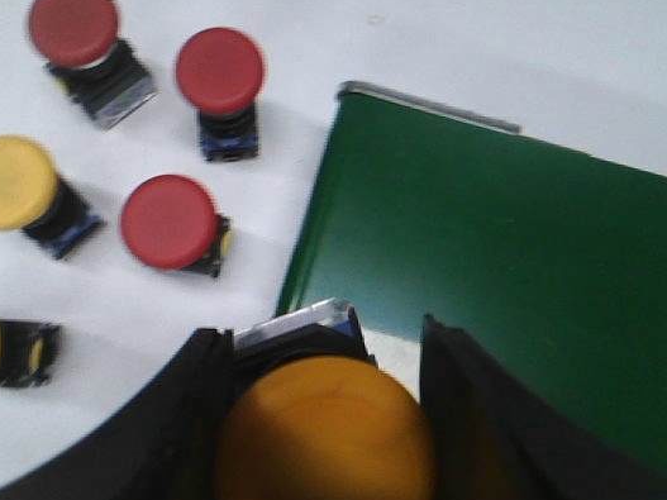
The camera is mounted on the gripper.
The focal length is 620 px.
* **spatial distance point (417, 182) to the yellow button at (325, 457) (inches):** 7.0
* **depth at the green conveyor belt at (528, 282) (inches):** 10.3
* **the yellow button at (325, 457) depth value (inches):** 4.1
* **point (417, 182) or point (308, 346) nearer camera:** point (308, 346)
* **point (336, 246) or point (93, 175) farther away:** point (93, 175)
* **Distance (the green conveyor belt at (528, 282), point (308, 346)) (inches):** 5.9
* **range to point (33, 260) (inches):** 12.3
